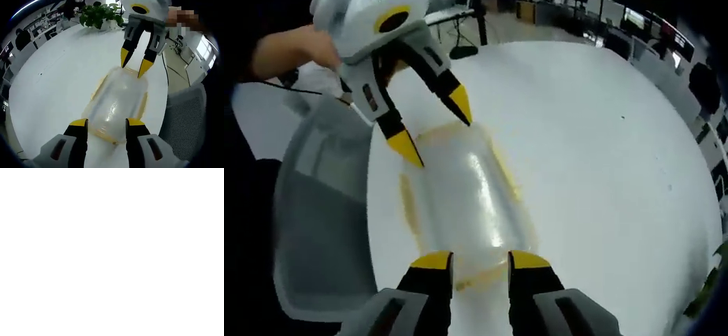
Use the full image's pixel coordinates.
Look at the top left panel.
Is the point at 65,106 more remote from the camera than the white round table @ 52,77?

No

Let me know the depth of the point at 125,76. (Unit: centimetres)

~27.0 centimeters

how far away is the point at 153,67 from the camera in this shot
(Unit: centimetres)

~30.8 centimeters

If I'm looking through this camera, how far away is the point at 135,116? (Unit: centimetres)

~19.9 centimeters

